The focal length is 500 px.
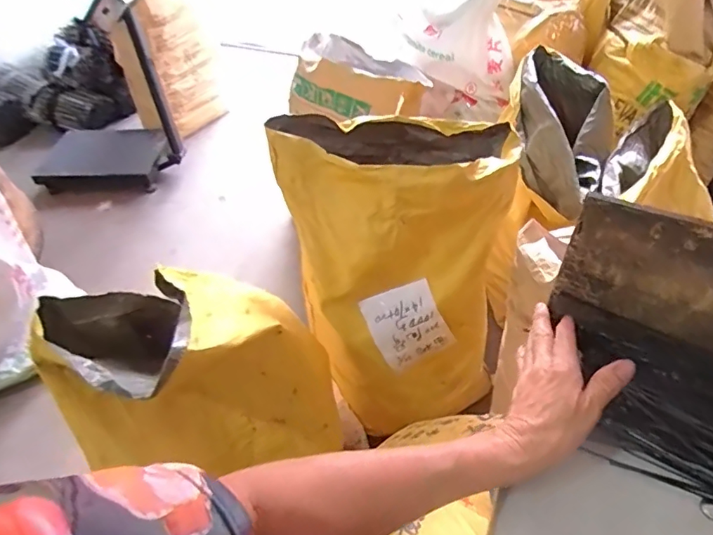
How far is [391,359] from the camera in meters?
0.920

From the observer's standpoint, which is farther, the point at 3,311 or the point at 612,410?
the point at 3,311

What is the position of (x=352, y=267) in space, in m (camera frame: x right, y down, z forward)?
(-0.003, -0.001, 0.835)

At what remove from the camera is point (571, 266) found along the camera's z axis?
416 mm

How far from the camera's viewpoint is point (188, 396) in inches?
32.56

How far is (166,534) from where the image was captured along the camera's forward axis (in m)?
0.254

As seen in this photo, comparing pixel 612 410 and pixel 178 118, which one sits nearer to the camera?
pixel 612 410

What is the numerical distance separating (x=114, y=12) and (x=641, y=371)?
1670 mm

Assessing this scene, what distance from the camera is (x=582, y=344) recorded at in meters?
0.442

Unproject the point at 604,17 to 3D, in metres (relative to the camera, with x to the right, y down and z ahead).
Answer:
(0.763, -0.766, 1.438)

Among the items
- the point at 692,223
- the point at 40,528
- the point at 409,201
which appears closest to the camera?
the point at 40,528

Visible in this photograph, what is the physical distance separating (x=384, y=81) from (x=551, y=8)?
0.514 metres

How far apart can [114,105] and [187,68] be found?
0.390 metres

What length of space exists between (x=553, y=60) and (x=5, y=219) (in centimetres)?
139.3

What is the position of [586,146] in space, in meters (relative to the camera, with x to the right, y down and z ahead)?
(0.515, -0.270, 1.059)

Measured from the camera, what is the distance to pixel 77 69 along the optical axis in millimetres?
2088

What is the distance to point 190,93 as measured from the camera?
2.091m

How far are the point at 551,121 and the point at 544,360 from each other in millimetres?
786

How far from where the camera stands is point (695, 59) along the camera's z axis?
1.230 metres

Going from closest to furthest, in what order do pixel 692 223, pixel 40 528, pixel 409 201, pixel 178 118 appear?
pixel 40 528 → pixel 692 223 → pixel 409 201 → pixel 178 118

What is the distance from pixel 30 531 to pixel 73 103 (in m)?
2.285

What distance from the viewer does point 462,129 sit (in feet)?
2.819

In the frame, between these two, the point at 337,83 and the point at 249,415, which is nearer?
the point at 249,415
